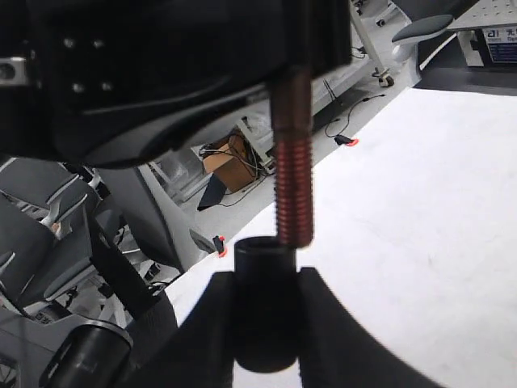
<question>Please say whether the cardboard box at <224, 163> appears left or right of the white cloth at <414, 248> in the photo. Format: JSON</question>
<answer>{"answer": "left"}</answer>
<question>To get to the copper bolt, does the white cloth at <414, 248> need to travel up or down in the frame? Format: JSON</question>
<answer>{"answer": "up"}</answer>
<question>Thinking about the cardboard box at <224, 163>, would the white cloth at <414, 248> need to go farther away from the camera or closer to the camera to end up in the same spot? Format: JSON</question>
<answer>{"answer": "farther"}</answer>
<question>Which direction, right or left, would a robot push the white cloth at <414, 248> to get it to the copper bolt? Format: JSON</question>
<answer>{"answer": "left"}</answer>
<question>To place the white cloth at <414, 248> at the cardboard box at <224, 163>, would a person move it down or up in the picture? Format: JSON</question>
<answer>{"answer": "up"}</answer>
<question>Does the copper bolt have to move farther from or closer to the camera to get to the cardboard box at <224, 163>? Format: JSON</question>
<answer>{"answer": "farther"}</answer>
